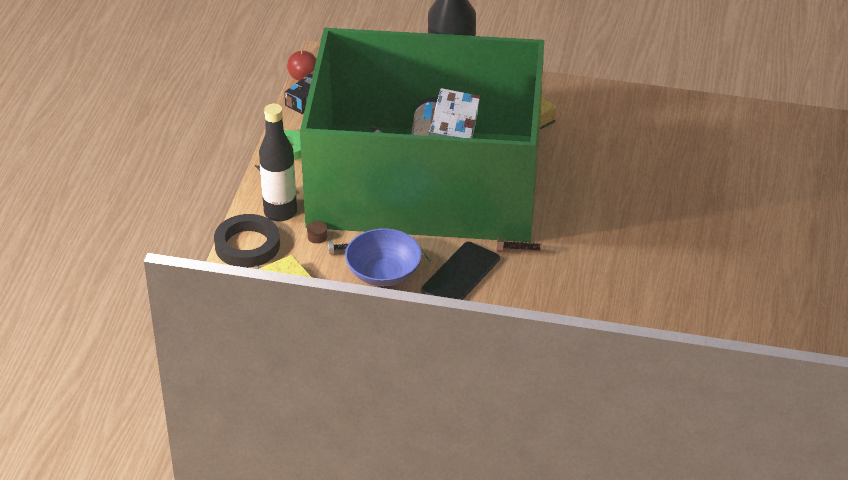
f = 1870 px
- distance from camera to the phone near x=461, y=272: 3.2 m.
- the spot at x=711, y=162 z-depth: 3.5 m.
- Euclidean distance the phone near x=461, y=272 to the bottle near x=277, y=168: 0.4 m.
- est. distance the bolt near x=516, y=245 to the spot at x=517, y=29: 1.7 m.
- far object the bottle near x=277, y=168 vs the spot at x=136, y=294: The spot at x=136, y=294.
- the spot at x=491, y=214-to-spot at x=517, y=29 depth gap: 1.6 m.
- farther one between the spot at x=606, y=344 and the spot at x=341, y=69: The spot at x=341, y=69.
